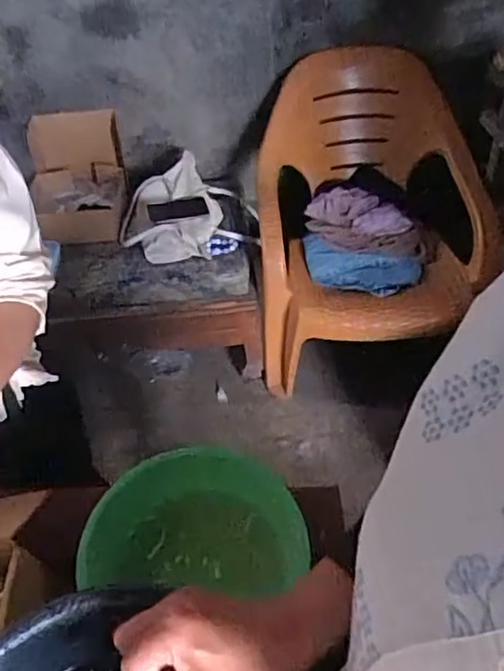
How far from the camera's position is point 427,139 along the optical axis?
176.2 centimetres

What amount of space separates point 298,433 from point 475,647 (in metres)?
1.40

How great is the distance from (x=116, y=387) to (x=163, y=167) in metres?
0.67

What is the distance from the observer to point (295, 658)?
0.40 m

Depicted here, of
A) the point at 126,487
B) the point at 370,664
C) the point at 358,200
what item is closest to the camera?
the point at 370,664

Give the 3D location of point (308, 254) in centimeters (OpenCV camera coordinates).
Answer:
(15.1, -21.8, 163.6)

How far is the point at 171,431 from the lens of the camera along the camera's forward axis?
163.0 centimetres

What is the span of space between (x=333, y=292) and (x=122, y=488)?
3.165 feet

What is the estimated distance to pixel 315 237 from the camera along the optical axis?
65.19 inches

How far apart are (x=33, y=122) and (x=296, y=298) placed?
0.89 meters

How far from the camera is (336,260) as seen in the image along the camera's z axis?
1617 millimetres

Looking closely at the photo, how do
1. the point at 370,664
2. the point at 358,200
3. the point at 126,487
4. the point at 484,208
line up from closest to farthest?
the point at 370,664, the point at 126,487, the point at 484,208, the point at 358,200

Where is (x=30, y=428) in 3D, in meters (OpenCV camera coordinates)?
(-0.541, 0.224, 1.482)

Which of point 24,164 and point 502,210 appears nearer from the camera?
point 502,210

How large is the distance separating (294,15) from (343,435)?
117.2cm

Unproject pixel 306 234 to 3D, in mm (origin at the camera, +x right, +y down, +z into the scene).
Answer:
(148, -278, 1665)

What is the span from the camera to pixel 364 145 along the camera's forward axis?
5.673 feet

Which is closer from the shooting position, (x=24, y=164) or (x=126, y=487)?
(x=126, y=487)

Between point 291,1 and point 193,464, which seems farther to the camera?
point 291,1

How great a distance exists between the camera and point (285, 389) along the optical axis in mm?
1661

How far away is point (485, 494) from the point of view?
246mm

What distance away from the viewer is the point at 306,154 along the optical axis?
5.365ft

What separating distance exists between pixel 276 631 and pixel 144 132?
1.53 m
